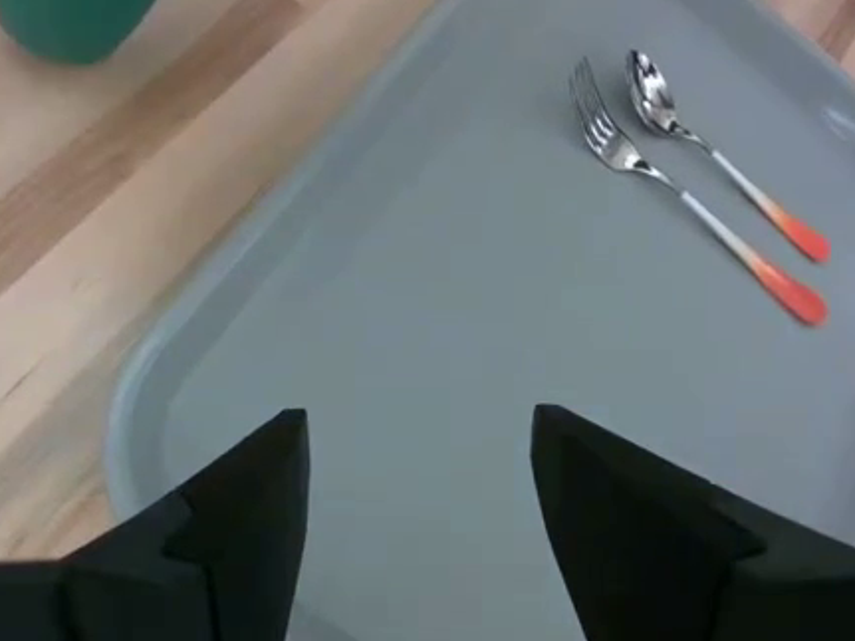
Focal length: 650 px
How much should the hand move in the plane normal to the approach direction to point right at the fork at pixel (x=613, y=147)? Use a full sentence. The sideways and vertical offset from the gripper's axis to the fork at pixel (x=613, y=147) is 13.0 cm to the right and 2.6 cm up.
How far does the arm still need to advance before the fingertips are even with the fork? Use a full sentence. To be level with the fork, the gripper must still advance 27.5 cm.
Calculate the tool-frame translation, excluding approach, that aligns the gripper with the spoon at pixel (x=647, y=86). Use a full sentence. The sideways and vertical offset from the gripper's axis to the spoon at pixel (x=647, y=86) is 15.2 cm to the right and 5.9 cm up.
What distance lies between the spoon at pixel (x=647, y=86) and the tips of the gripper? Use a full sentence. From the end effector fingertips to the spoon it is 33.4 cm.
